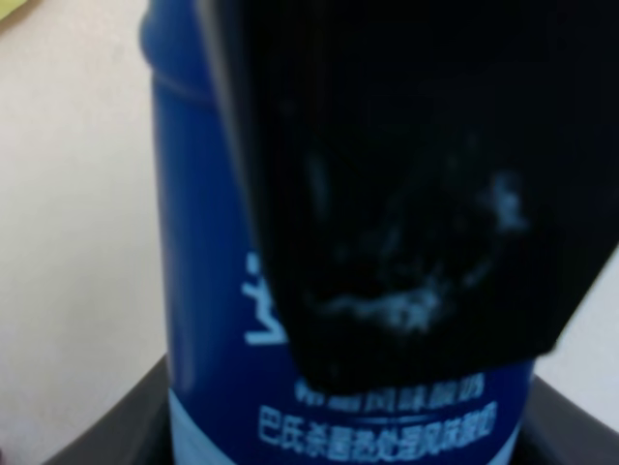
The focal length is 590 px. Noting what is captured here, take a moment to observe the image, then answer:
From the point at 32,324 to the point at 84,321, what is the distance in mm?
35

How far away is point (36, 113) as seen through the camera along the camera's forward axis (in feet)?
1.31

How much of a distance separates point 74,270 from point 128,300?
0.136 ft

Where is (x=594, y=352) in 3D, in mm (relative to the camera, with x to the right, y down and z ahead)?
(152, 64, 322)

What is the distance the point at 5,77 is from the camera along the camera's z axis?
0.41 m

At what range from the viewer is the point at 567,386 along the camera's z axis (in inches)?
12.65

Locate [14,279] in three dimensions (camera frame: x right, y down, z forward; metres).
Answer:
(-0.192, 0.030, 0.383)

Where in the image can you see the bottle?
(203, 291)

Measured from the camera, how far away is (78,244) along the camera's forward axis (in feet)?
1.24

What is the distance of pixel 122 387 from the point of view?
360 mm

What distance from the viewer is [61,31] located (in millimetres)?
404

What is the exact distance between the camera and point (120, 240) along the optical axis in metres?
0.38

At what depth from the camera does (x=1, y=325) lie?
0.38m

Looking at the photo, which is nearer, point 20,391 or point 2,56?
point 20,391

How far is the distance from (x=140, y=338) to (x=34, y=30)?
0.738ft

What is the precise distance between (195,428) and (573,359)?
0.958ft
